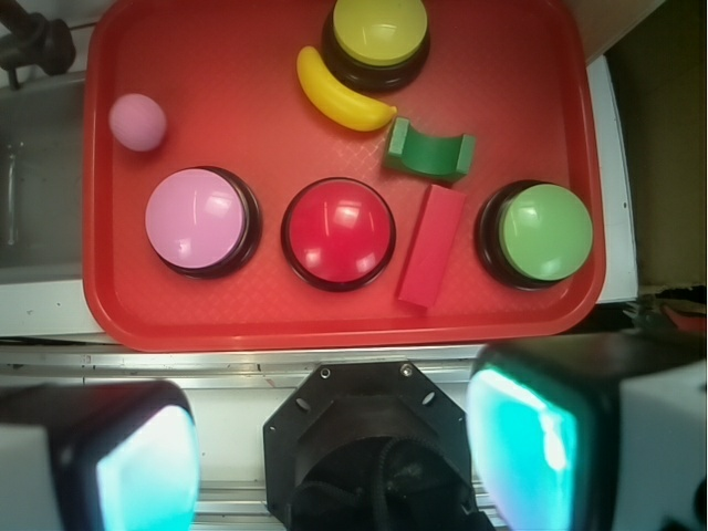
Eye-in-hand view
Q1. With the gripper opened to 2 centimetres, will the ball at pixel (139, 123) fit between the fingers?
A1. No

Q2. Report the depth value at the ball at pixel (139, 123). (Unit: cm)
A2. 26.3

